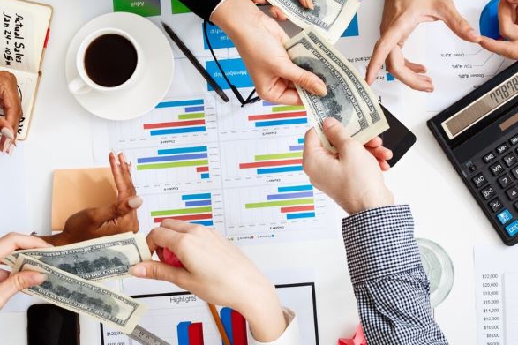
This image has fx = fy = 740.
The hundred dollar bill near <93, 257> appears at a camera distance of 84.3 centimetres.
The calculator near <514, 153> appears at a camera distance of 93.2 centimetres.
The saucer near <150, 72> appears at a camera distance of 92.0 centimetres.
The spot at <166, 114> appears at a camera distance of 93.4 centimetres.
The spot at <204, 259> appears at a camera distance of 79.5 centimetres.
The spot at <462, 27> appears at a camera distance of 90.3 centimetres.
